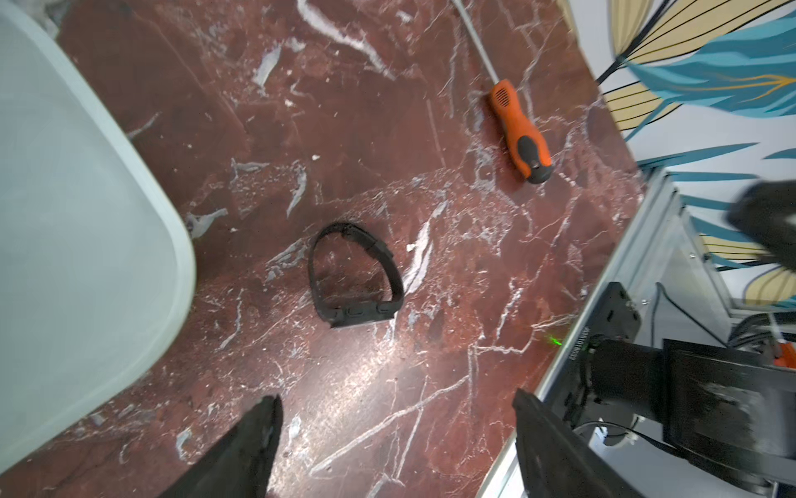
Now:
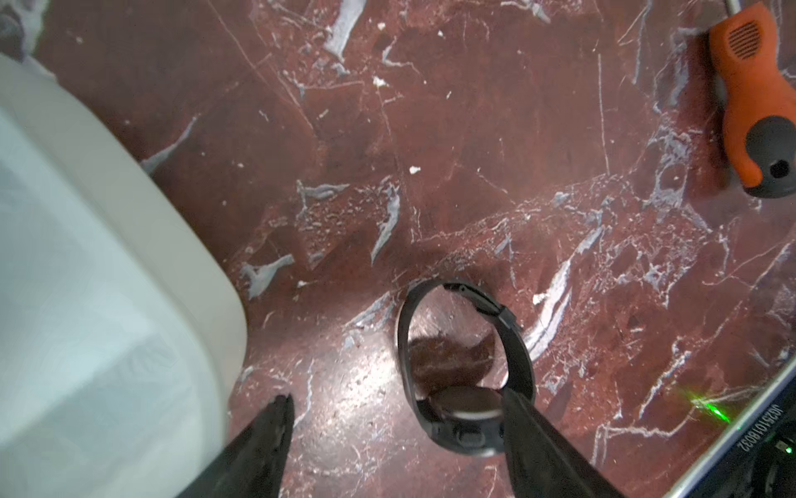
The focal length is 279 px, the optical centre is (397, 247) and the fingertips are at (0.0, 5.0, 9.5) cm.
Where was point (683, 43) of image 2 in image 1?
[476, 98]
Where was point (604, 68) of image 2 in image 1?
[431, 108]
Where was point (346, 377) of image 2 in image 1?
[269, 303]
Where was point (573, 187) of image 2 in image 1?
[424, 175]
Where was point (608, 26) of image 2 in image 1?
[430, 85]
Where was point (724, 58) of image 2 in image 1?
[496, 106]
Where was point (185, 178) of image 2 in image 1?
[146, 152]
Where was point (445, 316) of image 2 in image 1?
[345, 257]
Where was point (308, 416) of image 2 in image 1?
[237, 335]
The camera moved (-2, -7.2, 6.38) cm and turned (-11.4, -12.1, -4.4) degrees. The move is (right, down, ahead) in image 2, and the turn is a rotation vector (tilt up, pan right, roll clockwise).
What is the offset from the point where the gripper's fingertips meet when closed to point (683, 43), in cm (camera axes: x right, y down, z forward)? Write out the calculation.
Same point in image 1: (476, 98)
Lens distortion: small
Without the rotation = (476, 98) rotated by (11.4, 12.1, 4.4) degrees = (580, 7)
Shift in x = 580 − 683 = -103 px
Pixels from centre = 580 − 397 = 183 px
Depth = (focal length × move right − pixels from centre × move ahead) ÷ shift = (279 × (-2) − 183 × 6.38) ÷ (-103) = (-558 − 1167.54) ÷ (-103) = -1725.54 ÷ (-103) = 16.8 cm
Right of the camera ≈ 17.3 cm
Down from the camera ≈ -11.6 cm
From the fingertips = (right, down, depth) − fingertips = (17.3, -11.6, 16.8) − (0.0, 5.0, 9.5) = (17.3, -16.6, 7.3) cm
Between the fingers? no
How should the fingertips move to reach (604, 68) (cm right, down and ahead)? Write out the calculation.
Same point in image 1: (431, 108)
Lens distortion: small
Without the rotation = (431, 108) rotated by (11.4, 12.1, 4.4) degrees = (518, 25)
Shift in x = 518 − 604 = -86 px
Pixels from centre = 518 − 397 = 121 px
Depth = (focal length × move right − pixels from centre × move ahead) ÷ shift = (279 × (-2) − 121 × 6.38) ÷ (-86) = (-558 − 771.98) ÷ (-86) = -1329.98 ÷ (-86) = 15.5 cm
Right of the camera ≈ 11.5 cm
Down from the camera ≈ -9.4 cm
From the fingertips = (right, down, depth) − fingertips = (11.5, -9.4, 15.5) − (0.0, 5.0, 9.5) = (11.5, -14.4, 6.0) cm
Between the fingers? no
